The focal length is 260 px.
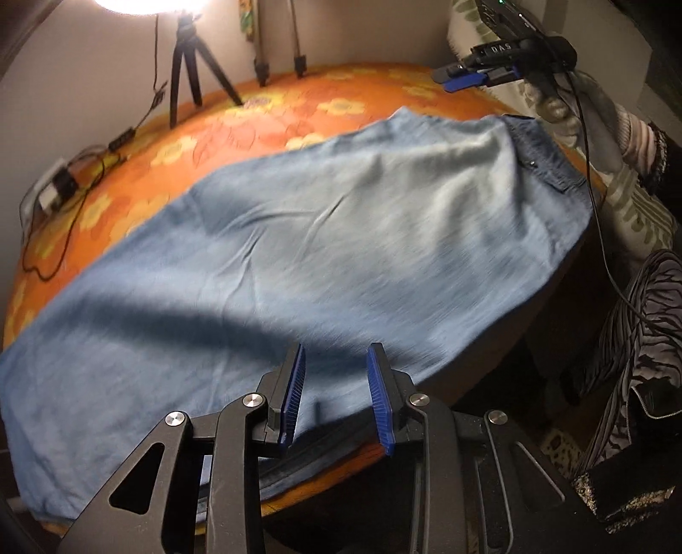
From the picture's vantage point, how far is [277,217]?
7.56 inches

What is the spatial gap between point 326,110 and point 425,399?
0.364m

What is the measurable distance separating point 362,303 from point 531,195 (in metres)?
0.217

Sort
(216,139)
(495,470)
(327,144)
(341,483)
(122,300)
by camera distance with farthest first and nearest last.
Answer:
(216,139)
(327,144)
(122,300)
(341,483)
(495,470)

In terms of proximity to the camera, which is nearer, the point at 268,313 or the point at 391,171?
the point at 268,313

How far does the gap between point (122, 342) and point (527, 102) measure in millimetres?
867

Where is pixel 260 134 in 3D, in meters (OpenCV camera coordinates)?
(-0.092, -0.179, 0.274)

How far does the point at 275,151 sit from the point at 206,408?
0.809 feet

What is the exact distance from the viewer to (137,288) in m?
0.167

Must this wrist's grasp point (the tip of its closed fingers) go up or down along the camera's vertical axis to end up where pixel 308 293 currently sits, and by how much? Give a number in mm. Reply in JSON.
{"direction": "up", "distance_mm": 28}

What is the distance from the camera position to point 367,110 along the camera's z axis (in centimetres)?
31.2

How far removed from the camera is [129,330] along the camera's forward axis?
0.491 ft

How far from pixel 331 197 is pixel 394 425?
17.3cm

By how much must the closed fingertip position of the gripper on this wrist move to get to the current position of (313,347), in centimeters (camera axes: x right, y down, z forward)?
(-1.2, 0.1, 0.9)

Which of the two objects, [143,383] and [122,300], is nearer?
[143,383]

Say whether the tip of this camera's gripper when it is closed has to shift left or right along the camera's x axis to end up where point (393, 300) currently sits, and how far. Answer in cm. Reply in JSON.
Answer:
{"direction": "right", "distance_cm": 3.5}

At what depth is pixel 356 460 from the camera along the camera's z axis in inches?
4.61

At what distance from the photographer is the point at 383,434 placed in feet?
0.241

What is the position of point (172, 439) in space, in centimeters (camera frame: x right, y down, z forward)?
(-4.9, 4.7, 5.7)

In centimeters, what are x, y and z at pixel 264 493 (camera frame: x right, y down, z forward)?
(-3.8, 11.3, 10.3)

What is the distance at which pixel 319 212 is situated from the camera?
19.5 centimetres

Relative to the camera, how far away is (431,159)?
0.223 metres

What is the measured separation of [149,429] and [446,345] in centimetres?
19.3

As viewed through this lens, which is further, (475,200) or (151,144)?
(151,144)

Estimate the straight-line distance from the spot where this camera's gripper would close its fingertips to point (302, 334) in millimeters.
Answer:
22

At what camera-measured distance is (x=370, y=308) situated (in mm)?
152

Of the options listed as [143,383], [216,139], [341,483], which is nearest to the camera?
[341,483]
